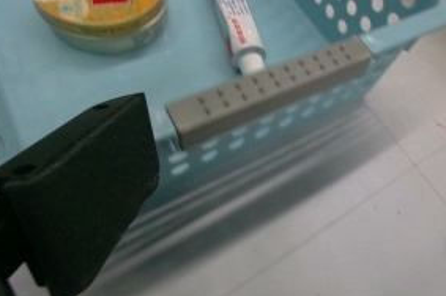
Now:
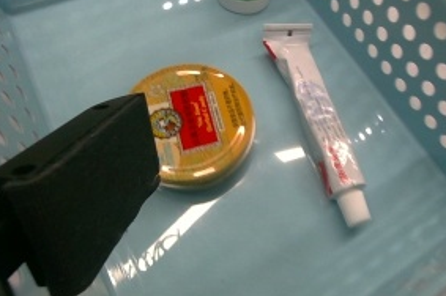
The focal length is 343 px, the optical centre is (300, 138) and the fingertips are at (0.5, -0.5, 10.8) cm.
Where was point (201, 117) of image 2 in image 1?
out of view
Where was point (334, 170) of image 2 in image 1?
[236, 36]
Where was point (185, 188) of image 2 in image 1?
[91, 38]
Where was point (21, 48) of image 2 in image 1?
out of view
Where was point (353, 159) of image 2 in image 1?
[255, 30]
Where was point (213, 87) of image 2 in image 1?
out of view
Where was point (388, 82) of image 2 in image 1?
out of view
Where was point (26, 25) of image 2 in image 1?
out of view
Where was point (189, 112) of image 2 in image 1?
out of view
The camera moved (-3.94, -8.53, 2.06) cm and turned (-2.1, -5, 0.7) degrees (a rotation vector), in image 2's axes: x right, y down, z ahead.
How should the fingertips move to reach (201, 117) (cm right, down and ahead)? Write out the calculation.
Same point in image 1: out of view, so can't triangulate
Depth by eye: about 18.1 cm
Right of the camera = (x - centre x) * depth / focal length = (201 - 300) * 18.1 / 343 = -5.2 cm
Down from the camera = (y - centre y) * depth / focal length = (117 - 138) * 18.1 / 343 = -1.1 cm
Offset = (right, down, depth) - fingertips = (-5.2, -1.1, 18.1) - (0.5, -0.5, 10.8) = (-5.7, -0.6, 7.3) cm
Is that point where the fingertips would close? no
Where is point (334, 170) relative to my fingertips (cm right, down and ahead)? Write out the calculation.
Same point in image 1: (236, 36)
Lens distortion: small
Corrected for the turn = (236, 36) rotated by (2.1, 5, -0.7) degrees = (265, 24)
Shift in y = 24 - 170 = -146 px
Pixels from centre = 24 - 138 = -114 px
Depth = (focal length * move down - pixels from centre * move ahead) / shift = (343 * (-8.53) - (-114) * 2.06) / (-146) = (-2925.79 - (-234.84)) / (-146) = -2690.95 / (-146) = 18.4 cm
Right of the camera = (x - centre x) * depth / focal length = (334 - 300) * 18.4 / 343 = 1.8 cm
Down from the camera = (y - centre y) * depth / focal length = (170 - 138) * 18.4 / 343 = 1.7 cm
Offset = (right, down, depth) - fingertips = (1.8, 1.7, 18.4) - (0.5, -0.5, 10.8) = (1.3, 2.2, 7.6) cm
Is that point where the fingertips would close? no
